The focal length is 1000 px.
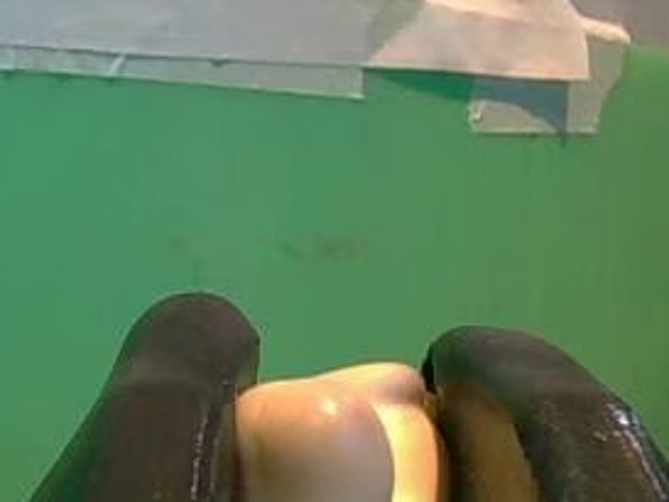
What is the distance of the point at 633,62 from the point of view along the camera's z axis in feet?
1.202

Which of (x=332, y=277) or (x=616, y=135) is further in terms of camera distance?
(x=616, y=135)

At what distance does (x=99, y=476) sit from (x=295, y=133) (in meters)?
0.176

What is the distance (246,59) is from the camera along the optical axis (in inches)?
8.75

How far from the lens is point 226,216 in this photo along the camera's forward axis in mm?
222

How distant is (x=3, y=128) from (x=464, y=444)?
0.410ft

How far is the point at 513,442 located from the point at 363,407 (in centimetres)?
1.1

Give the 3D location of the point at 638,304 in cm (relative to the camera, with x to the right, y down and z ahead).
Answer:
(11.7, 2.1, 39.1)

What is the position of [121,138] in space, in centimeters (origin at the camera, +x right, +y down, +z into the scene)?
(-4.3, -2.3, 19.8)

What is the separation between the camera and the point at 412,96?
0.884ft

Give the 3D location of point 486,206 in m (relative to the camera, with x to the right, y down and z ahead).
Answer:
(0.045, -0.013, 0.302)

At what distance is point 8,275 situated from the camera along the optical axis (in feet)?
0.596

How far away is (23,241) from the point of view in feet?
0.601

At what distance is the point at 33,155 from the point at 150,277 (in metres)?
0.038

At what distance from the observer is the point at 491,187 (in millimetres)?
303

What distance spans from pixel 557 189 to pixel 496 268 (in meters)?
0.042

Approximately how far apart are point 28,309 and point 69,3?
59 millimetres

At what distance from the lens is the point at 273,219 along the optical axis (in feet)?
0.768

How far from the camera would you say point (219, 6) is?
0.705 feet
